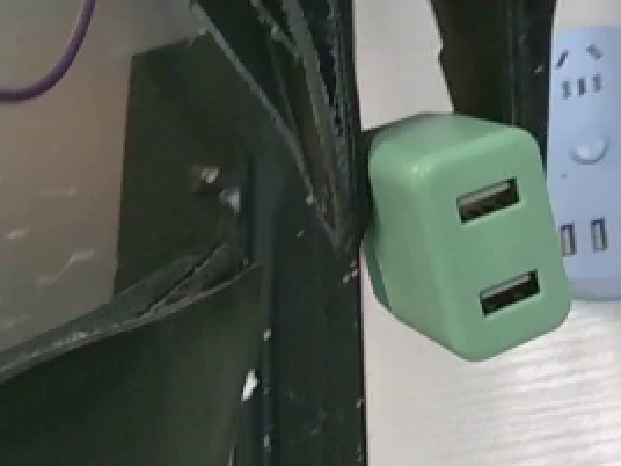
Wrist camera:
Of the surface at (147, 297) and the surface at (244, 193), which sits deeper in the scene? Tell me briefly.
The surface at (244, 193), by depth.
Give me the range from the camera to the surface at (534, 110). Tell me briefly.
About 7.0 inches.
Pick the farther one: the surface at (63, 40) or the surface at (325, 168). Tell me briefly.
The surface at (63, 40) is the farther one.
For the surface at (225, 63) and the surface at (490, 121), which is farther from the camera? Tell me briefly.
It's the surface at (225, 63).
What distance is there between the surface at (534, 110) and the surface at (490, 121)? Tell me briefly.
roughly 0.6 inches
